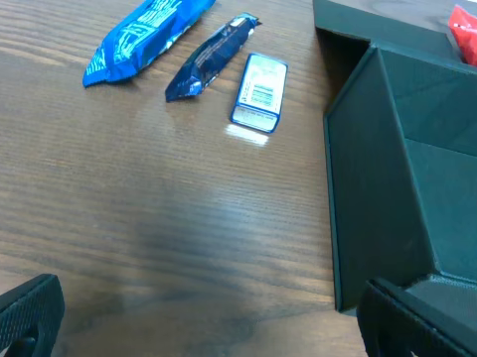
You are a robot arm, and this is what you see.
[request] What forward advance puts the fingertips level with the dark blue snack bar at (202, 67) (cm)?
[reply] 21.5 cm
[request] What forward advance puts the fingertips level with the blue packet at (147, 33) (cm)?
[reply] 22.2 cm
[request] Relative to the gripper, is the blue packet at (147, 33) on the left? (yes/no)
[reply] yes
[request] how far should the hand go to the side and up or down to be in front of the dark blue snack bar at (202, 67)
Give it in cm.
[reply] left by 0.5 cm, then up by 3.7 cm
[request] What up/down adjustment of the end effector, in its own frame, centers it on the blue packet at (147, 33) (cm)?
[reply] up by 6.4 cm
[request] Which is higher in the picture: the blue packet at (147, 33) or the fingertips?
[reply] the blue packet at (147, 33)
